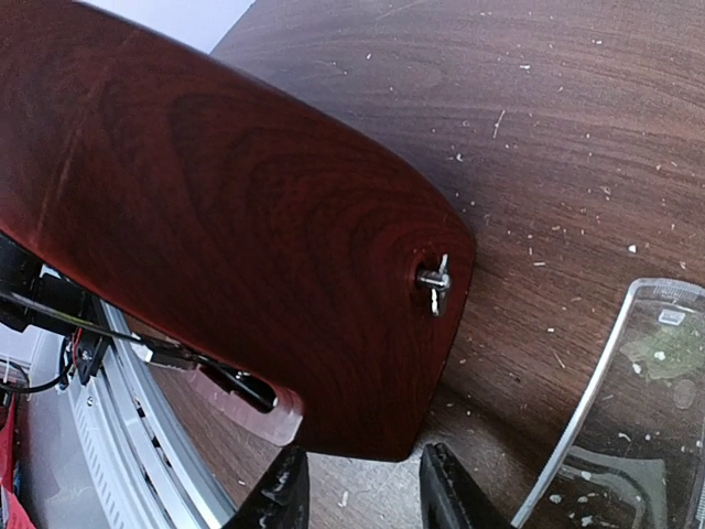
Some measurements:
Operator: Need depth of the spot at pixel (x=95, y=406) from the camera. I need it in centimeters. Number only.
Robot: 27.8
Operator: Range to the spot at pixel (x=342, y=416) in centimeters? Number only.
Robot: 10.0
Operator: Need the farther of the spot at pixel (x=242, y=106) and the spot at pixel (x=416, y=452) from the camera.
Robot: spot at pixel (x=416, y=452)
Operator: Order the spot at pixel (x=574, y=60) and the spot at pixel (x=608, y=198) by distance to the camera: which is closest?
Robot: spot at pixel (x=608, y=198)
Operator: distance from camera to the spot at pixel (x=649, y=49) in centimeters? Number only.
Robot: 13.4
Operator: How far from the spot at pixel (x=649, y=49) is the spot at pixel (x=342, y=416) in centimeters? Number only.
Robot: 22.7
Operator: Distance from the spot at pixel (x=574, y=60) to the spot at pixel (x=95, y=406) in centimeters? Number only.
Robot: 45.8
